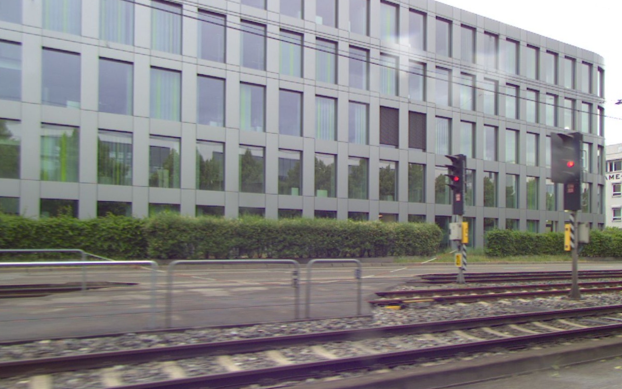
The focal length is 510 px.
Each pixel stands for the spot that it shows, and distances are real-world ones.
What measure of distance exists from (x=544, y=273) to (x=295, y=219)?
35.5ft

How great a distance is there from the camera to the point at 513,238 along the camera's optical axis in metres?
32.4

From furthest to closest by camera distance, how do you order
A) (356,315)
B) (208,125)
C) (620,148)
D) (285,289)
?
(620,148)
(208,125)
(285,289)
(356,315)

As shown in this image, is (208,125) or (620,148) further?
(620,148)

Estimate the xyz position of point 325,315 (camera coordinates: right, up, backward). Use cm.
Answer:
(24, -183, -787)

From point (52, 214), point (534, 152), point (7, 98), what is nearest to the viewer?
point (52, 214)

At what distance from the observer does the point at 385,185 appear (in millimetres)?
73731

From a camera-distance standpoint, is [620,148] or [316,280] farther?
[620,148]

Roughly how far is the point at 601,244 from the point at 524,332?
105 ft

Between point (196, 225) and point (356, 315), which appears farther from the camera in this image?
point (196, 225)

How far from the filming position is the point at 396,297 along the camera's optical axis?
1031 centimetres

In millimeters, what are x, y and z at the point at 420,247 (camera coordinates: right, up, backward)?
(6387, -2963, -29279)

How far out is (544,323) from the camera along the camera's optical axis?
837 cm

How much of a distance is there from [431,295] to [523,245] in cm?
2473

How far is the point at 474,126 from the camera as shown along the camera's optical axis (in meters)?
39.2

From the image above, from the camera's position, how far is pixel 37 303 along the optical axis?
814 cm

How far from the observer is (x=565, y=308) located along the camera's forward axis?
957cm

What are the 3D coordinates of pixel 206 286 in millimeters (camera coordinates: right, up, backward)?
(-2279, -1933, -11028)

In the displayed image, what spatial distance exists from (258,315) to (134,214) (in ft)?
52.8

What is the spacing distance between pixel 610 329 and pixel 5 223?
66.6 feet

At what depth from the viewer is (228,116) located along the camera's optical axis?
97.2ft

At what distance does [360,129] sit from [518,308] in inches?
1032

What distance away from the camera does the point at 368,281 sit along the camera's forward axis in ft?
41.5
